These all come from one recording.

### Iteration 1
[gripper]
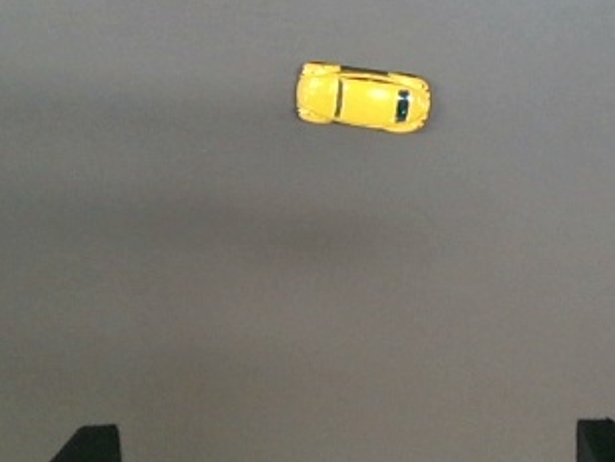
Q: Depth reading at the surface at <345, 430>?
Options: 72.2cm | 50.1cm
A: 72.2cm

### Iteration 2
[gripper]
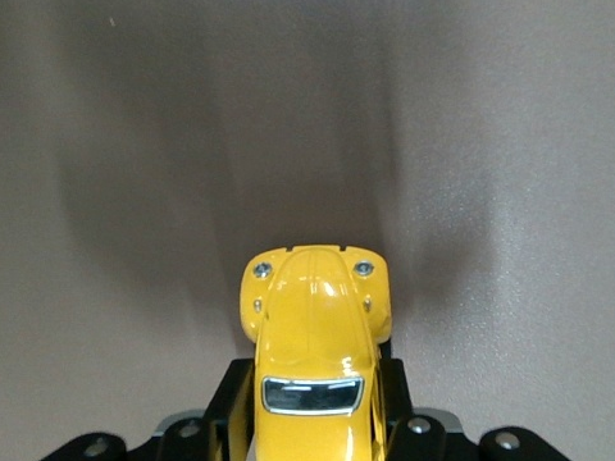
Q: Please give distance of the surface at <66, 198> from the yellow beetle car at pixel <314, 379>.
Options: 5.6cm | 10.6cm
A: 10.6cm
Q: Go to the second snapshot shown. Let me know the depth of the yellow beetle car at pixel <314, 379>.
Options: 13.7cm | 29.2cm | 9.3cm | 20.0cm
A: 13.7cm
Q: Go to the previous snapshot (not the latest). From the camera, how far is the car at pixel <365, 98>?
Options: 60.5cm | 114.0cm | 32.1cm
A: 60.5cm
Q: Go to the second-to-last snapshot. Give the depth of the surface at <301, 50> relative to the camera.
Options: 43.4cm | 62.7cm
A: 62.7cm
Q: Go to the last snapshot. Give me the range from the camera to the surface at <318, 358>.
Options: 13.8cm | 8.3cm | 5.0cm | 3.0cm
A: 13.8cm
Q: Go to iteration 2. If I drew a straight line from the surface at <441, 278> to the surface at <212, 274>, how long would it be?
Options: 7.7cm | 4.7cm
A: 7.7cm
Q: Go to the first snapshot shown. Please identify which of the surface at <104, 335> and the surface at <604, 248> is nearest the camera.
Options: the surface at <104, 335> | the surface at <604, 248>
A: the surface at <604, 248>
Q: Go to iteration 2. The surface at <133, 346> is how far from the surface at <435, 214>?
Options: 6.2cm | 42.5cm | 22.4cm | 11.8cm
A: 11.8cm
